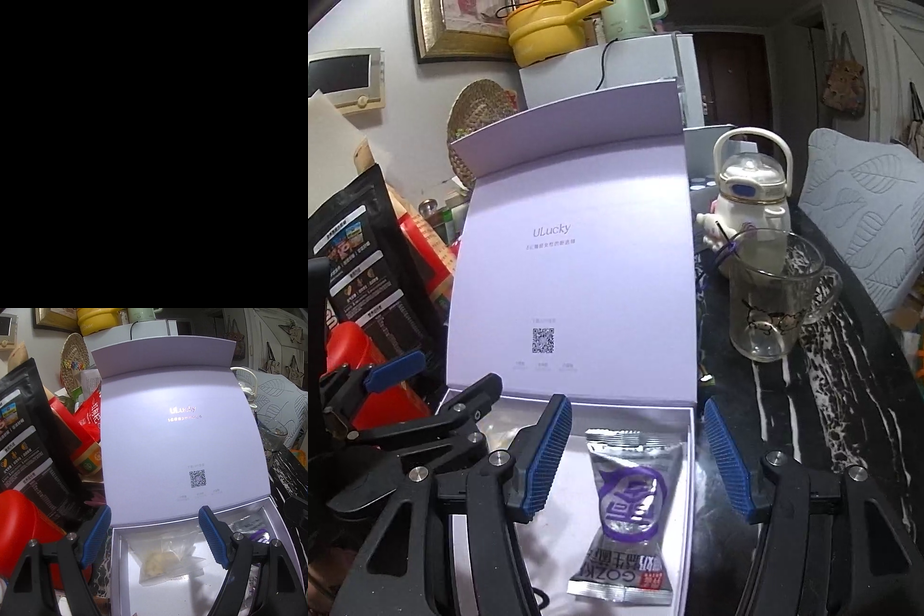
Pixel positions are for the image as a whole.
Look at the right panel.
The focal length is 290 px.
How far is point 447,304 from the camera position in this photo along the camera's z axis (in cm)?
27.4

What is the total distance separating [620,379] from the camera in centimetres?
19.5

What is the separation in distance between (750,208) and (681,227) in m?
0.133

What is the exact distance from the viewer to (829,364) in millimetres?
236

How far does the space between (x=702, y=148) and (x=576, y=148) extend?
270 millimetres

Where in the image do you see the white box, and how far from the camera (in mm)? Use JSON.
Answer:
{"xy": [677, 514], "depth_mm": 168}

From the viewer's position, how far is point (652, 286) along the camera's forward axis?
20.0 cm

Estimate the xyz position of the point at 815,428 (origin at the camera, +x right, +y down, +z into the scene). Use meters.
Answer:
(0.170, 0.102, 0.193)

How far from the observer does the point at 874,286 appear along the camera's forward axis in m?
0.302

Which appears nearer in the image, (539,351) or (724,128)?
(539,351)

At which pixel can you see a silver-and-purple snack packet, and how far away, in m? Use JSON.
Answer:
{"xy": [627, 509], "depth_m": 0.149}

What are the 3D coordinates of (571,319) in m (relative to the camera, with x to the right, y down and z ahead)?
(-0.032, 0.008, 0.212)

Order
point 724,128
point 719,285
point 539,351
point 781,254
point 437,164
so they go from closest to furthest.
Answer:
point 539,351
point 781,254
point 719,285
point 724,128
point 437,164

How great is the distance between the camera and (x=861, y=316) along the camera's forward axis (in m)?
0.270

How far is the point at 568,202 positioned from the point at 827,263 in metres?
0.390

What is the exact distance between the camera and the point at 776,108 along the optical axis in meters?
2.449

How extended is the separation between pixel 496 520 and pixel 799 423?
0.243 metres

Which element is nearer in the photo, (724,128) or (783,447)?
(783,447)

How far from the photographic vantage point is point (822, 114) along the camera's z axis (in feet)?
5.561
